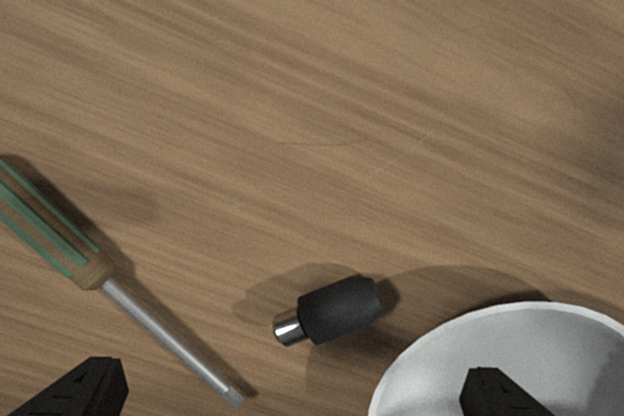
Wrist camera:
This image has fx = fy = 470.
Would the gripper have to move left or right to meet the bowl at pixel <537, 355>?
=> Right
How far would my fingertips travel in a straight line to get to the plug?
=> About 6.6 cm
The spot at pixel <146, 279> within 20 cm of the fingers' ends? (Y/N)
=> Y
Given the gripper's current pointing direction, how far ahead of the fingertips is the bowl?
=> About 6.5 cm
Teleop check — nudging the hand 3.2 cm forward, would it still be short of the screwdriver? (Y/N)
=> Y
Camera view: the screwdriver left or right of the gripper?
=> Left
